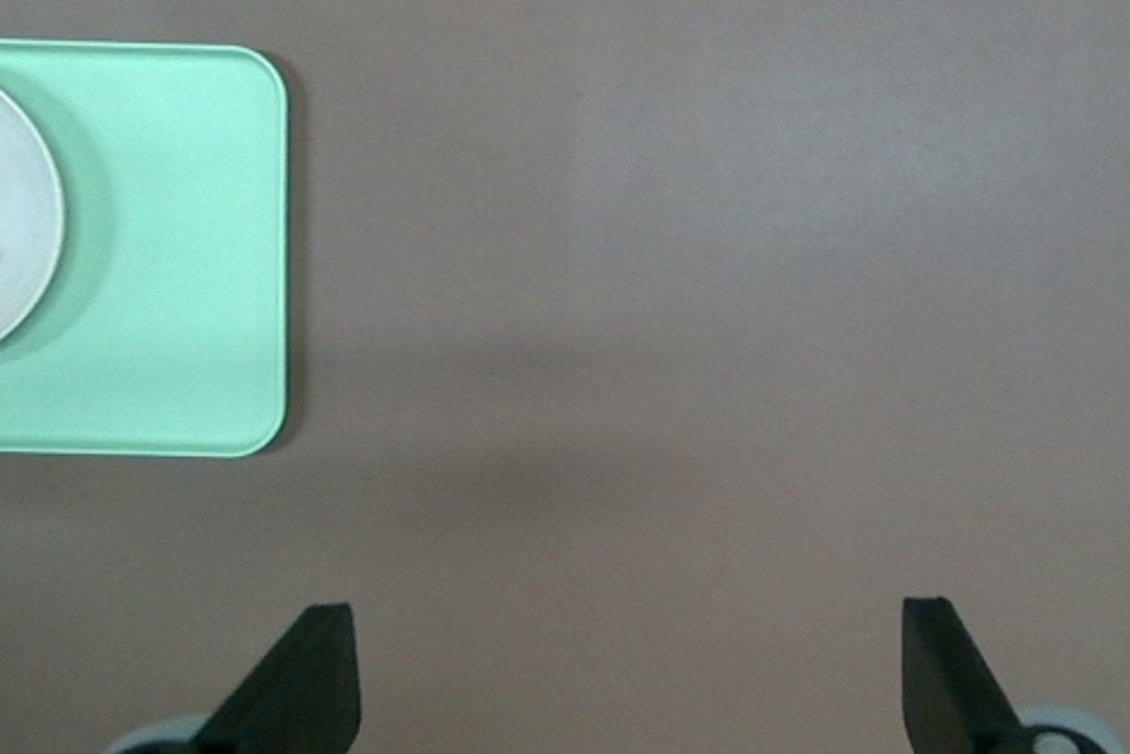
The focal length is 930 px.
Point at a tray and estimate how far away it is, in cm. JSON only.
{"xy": [149, 351], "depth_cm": 60.5}
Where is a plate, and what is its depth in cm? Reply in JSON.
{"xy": [5, 188], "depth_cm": 59.5}
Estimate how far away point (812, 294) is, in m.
0.611
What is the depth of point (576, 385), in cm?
61.3
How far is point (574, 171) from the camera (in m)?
0.605
